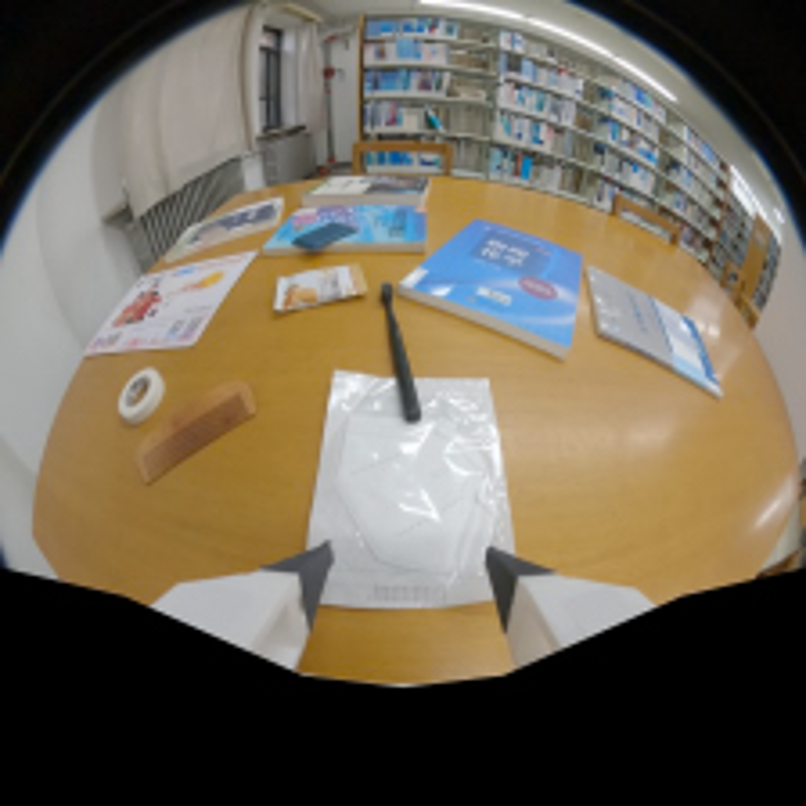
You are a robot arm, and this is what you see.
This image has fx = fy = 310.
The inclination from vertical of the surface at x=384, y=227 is 89 deg.
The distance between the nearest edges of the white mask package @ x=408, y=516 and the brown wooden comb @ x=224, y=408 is 0.07 meters.
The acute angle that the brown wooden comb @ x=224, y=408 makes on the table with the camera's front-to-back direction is 50 deg.
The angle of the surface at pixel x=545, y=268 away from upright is 89 deg.
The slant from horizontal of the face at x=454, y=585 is 1 deg.
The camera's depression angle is 54 deg.
